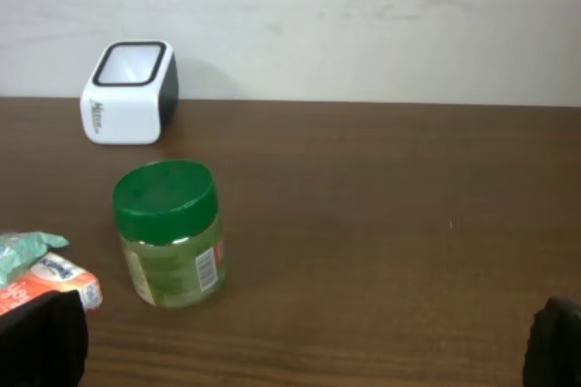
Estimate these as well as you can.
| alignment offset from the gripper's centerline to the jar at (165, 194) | left by 9 centimeters, down by 7 centimeters |
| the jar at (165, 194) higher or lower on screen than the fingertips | higher |
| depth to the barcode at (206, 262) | 30 centimeters |
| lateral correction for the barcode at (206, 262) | left |
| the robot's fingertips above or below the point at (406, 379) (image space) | above |
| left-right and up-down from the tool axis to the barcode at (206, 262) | left by 6 centimeters, down by 12 centimeters |
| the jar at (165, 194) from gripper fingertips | 21 centimeters |
